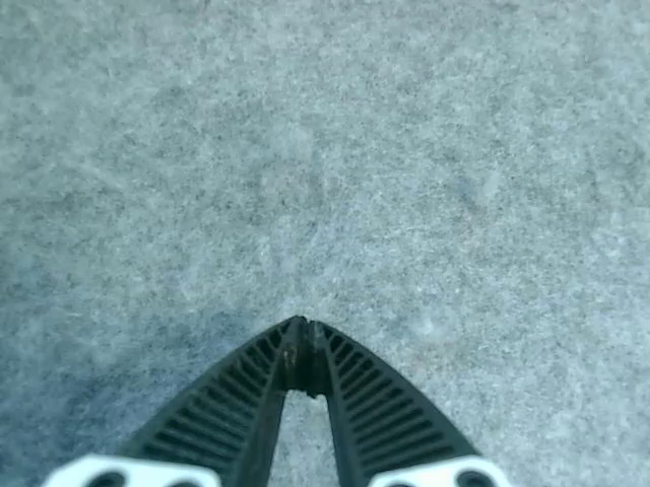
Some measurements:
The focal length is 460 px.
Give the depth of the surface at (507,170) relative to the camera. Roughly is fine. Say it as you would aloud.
One hundred eighty-one millimetres.
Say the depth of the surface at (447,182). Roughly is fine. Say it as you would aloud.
One hundred seventy-seven millimetres.
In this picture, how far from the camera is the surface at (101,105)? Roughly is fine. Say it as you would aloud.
One hundred seventy-seven millimetres.
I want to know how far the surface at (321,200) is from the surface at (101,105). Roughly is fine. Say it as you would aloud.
Ninety-three millimetres.
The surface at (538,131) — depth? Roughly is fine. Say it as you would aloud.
One hundred eighty-eight millimetres.
